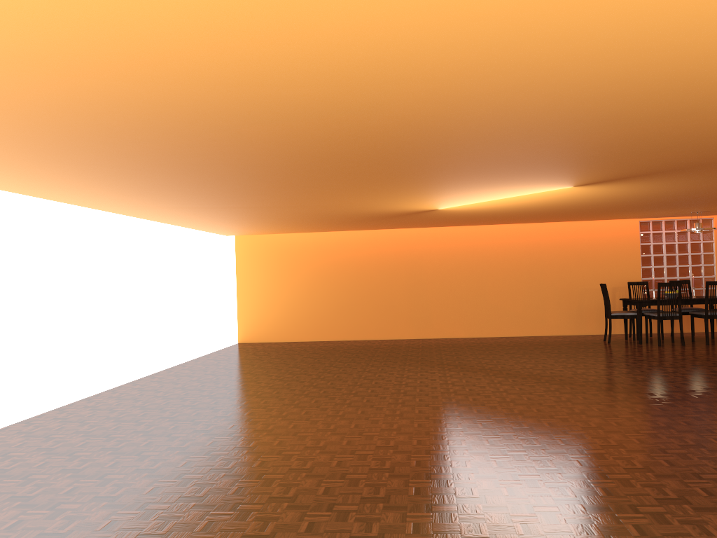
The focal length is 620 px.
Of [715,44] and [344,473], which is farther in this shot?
[344,473]

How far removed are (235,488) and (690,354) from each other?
19.3 feet

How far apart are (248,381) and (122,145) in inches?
135

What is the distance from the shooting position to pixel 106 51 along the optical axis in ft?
6.33

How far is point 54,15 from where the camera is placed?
5.45 ft

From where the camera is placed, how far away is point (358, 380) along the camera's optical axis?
597 cm

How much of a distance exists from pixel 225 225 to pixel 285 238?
2.13 m

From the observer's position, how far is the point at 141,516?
2648mm

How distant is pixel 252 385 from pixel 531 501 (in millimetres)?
3683

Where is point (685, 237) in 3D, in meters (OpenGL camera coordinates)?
(4.95, 0.48, -9.39)

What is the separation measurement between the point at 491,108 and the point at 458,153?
99cm

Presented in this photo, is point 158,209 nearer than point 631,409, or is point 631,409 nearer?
point 631,409

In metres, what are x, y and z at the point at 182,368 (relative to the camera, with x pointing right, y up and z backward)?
(-2.07, -1.17, -7.31)

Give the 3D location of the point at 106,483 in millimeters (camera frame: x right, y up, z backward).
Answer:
(-1267, -1074, -3118)

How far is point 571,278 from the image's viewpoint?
9542mm

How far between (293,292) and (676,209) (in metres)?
5.62

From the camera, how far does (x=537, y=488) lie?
283 cm

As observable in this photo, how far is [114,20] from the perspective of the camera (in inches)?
67.2

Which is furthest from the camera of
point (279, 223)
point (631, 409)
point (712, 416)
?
point (279, 223)

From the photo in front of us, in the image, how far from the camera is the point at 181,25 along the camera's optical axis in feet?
5.76

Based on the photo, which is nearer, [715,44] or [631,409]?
[715,44]

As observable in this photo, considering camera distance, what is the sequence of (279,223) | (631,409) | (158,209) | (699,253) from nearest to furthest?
(631,409) → (158,209) → (279,223) → (699,253)

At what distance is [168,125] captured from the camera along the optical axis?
2.85m
